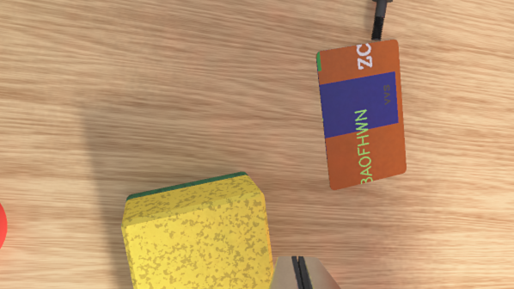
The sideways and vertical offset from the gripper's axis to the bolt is 5 cm to the right and 10 cm up.
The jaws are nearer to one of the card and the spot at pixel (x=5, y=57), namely the card.
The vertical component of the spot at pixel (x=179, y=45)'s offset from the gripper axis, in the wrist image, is 8 cm up.
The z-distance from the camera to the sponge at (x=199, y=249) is 18 cm.
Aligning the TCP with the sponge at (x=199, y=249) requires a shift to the left.
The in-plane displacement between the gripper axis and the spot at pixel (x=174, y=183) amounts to 6 cm to the left and 1 cm up.
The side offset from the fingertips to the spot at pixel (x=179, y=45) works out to 6 cm to the left.
